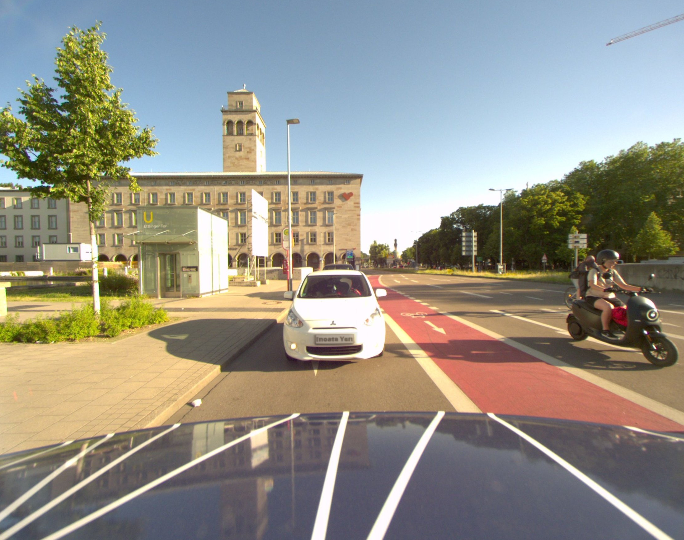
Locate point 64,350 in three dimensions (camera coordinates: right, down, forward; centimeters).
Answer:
(-534, 154, 551)

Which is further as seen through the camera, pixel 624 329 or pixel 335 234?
pixel 335 234

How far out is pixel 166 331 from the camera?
23.4 ft

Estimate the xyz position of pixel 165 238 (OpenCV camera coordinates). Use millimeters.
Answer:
(-8054, -1409, 13018)

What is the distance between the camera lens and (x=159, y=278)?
13.2m

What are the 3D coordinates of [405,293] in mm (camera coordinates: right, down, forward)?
(3446, 1305, 15172)

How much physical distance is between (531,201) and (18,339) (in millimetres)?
66319

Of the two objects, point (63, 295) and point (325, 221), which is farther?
point (325, 221)

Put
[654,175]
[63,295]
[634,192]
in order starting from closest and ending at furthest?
[63,295] < [634,192] < [654,175]

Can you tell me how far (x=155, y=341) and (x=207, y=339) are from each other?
1037 millimetres

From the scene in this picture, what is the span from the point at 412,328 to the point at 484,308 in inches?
164

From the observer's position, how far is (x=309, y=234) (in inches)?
2269

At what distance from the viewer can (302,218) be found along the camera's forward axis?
189ft

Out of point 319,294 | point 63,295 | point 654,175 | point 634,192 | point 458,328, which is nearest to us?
point 319,294

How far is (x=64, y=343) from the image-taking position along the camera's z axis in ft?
18.2

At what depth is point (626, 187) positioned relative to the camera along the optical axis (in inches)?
2121

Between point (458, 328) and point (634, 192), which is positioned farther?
point (634, 192)

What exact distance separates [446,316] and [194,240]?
11.3m

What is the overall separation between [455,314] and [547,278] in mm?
15002

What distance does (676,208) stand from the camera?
163 ft

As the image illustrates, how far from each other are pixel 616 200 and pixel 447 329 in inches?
2694

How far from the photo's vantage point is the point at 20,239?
6151 cm

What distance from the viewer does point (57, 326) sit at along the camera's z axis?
5.83 m
